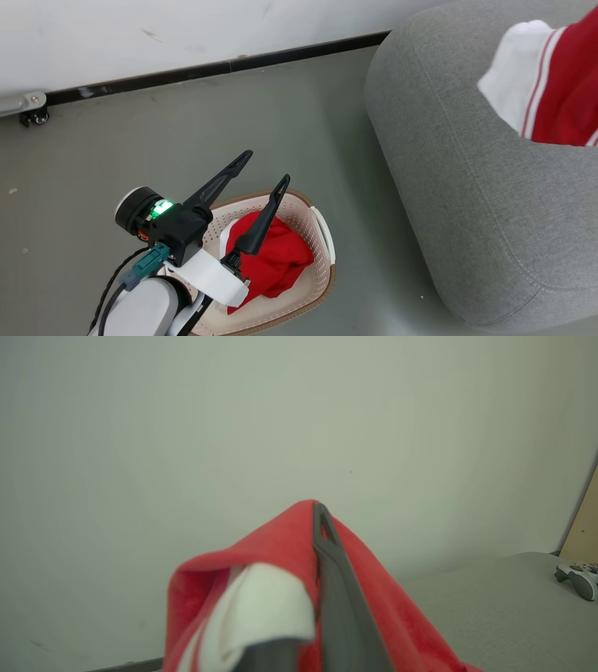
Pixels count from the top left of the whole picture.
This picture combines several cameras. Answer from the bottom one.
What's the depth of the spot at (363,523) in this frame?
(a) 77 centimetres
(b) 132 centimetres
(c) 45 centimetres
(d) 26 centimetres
a

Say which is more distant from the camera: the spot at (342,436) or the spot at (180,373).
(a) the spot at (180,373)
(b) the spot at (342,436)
b

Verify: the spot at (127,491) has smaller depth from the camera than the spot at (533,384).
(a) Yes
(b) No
a

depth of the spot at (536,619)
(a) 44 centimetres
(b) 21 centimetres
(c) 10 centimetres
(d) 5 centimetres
a

